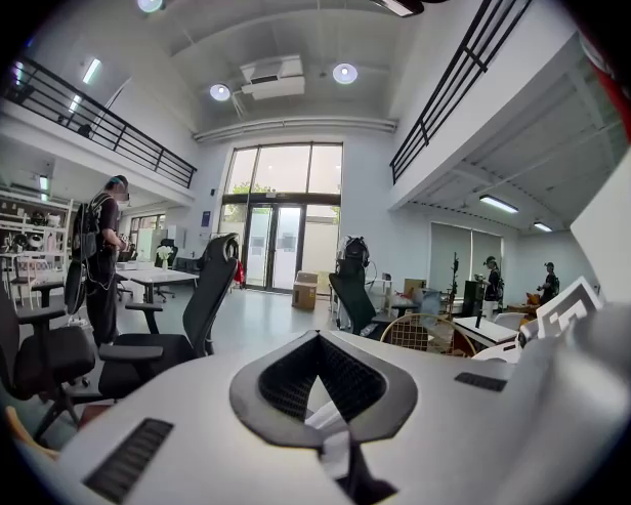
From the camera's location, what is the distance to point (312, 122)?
3474mm

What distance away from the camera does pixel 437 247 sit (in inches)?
136.69

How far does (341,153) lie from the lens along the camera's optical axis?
399.7 cm

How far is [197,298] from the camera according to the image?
753 mm

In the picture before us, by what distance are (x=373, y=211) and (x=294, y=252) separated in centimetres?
225.6

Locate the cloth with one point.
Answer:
(331,428)

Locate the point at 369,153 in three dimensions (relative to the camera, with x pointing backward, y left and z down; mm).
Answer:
(-3707, -1469, -2728)

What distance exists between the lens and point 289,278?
3.990 metres

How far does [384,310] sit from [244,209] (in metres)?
4.501

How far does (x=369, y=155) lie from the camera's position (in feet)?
12.155

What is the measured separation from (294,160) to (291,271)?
3184mm

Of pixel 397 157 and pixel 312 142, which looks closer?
pixel 397 157

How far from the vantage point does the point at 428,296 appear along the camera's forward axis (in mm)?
2905

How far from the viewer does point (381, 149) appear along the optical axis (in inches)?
144.96

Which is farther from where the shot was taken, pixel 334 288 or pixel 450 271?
pixel 450 271

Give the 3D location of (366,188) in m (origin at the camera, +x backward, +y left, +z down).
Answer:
(-3.681, -1.287, -1.620)

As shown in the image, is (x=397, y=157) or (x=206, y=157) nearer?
(x=397, y=157)

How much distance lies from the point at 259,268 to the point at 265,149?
366.1 cm
